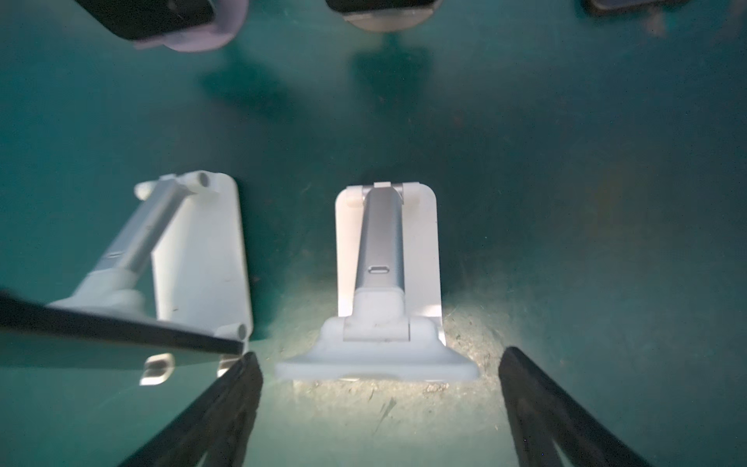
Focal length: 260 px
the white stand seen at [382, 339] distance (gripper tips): 0.9 centimetres
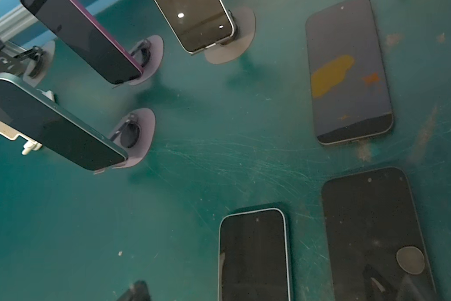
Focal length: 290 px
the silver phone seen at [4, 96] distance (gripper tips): 31.8 centimetres
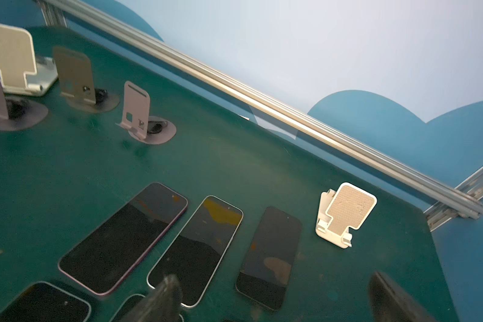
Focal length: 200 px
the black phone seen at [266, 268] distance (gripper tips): 22.8 centimetres
